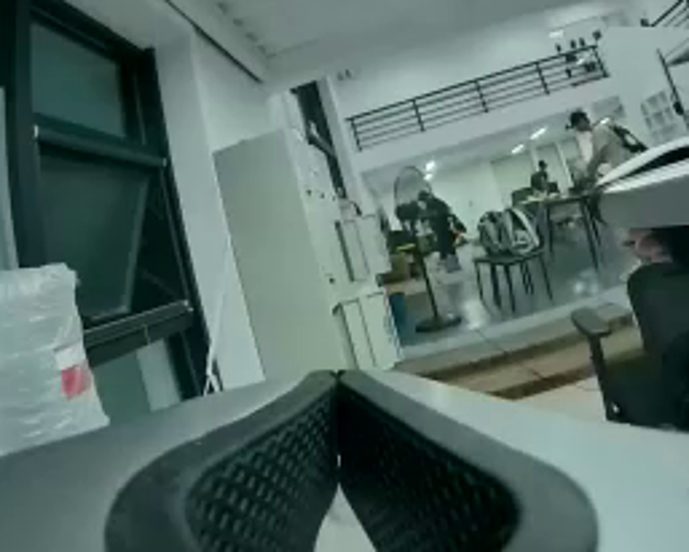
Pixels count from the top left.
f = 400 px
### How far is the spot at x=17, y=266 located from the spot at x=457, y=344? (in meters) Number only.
2.72

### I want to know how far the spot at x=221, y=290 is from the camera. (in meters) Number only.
1.98

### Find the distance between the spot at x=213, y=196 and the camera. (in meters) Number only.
1.95

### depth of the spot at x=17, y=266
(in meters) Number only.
1.10

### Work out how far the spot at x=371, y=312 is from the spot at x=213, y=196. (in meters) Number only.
1.03

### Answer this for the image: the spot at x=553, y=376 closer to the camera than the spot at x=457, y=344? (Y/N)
Y

